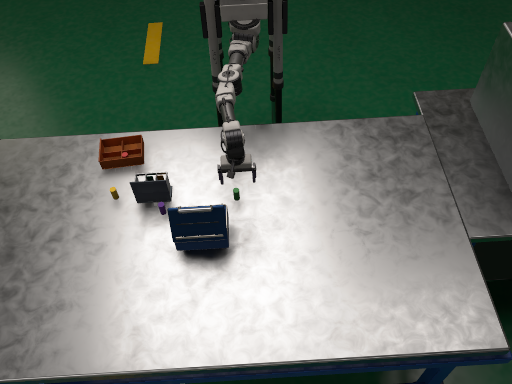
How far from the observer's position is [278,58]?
2403 millimetres

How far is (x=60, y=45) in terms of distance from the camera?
405.4 cm

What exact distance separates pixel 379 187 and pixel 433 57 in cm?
226.7

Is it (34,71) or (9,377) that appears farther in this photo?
(34,71)

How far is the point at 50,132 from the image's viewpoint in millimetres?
3444

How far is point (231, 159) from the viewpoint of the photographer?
172.2cm

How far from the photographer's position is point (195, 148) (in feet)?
7.087

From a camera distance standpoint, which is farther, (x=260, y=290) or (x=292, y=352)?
(x=260, y=290)

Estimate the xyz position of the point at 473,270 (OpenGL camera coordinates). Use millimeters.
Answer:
(782, -282, -1761)

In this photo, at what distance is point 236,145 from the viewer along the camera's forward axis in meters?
1.653

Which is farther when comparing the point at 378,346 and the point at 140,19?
the point at 140,19

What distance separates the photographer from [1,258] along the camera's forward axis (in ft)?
6.067

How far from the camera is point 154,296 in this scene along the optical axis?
173.6cm

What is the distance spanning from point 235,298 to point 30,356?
702 mm

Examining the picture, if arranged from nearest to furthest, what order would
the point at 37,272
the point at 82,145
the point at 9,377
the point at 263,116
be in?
the point at 9,377 → the point at 37,272 → the point at 82,145 → the point at 263,116

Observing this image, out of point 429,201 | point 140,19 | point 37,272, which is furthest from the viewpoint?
point 140,19

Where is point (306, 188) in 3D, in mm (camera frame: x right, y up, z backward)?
(207, 14, -2008)

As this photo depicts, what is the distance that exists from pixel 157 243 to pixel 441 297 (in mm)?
1048

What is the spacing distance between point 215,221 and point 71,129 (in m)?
2.154

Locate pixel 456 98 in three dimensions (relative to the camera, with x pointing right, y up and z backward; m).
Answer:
(1.020, 0.476, -2.491)

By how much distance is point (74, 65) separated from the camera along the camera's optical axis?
3.889 m

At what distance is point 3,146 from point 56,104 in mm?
1522

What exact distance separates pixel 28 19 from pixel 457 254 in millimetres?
4094
